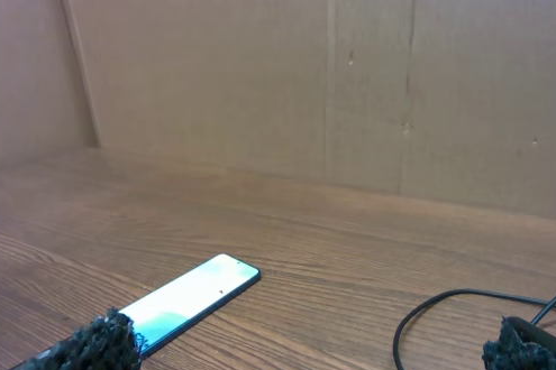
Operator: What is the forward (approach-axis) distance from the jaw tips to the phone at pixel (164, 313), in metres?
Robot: Close to 0.219 m.
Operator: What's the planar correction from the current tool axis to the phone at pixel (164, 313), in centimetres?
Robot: The in-plane displacement from the gripper axis to the phone at pixel (164, 313) amounts to 16.4 cm left and 19.1 cm down.
